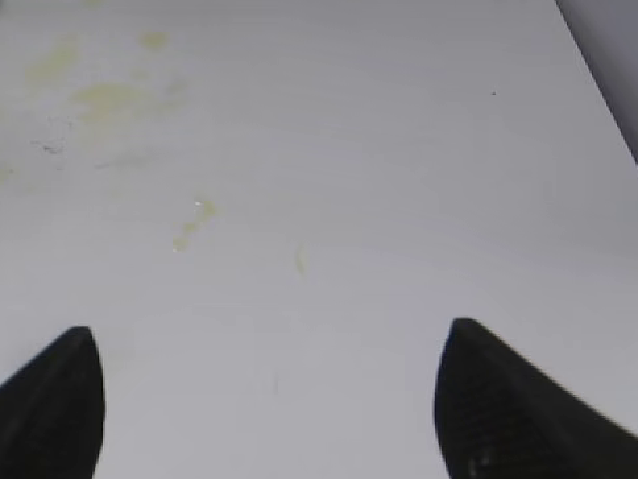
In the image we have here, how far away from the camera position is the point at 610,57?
0.540 meters

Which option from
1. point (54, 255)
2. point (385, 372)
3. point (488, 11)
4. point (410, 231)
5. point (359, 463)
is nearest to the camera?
point (359, 463)

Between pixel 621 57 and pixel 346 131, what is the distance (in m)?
0.237

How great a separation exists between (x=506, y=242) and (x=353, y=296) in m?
0.106

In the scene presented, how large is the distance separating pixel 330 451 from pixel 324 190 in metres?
0.172

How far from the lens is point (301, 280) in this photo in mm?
379

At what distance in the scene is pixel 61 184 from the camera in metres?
0.409

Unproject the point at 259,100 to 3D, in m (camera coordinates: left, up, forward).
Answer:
(0.044, 0.102, 0.474)

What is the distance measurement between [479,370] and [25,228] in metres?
0.349

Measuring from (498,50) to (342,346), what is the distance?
0.304 metres

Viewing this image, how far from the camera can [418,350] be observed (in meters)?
0.357

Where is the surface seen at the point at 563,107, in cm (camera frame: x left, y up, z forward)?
(-18.0, 9.7, 49.3)

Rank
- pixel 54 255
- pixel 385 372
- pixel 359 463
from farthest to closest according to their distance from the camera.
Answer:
pixel 54 255 > pixel 385 372 > pixel 359 463

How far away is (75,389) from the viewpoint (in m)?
0.102

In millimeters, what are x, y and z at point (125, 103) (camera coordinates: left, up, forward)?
(140, 98, 461)

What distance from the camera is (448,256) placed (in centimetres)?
39.8

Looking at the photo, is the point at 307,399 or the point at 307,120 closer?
the point at 307,399

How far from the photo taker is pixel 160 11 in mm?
537

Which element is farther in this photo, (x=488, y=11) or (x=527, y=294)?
(x=488, y=11)

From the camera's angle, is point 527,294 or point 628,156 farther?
point 628,156

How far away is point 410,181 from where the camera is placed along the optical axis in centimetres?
43.5

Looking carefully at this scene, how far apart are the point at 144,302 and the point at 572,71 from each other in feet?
1.227

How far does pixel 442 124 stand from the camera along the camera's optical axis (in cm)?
47.2
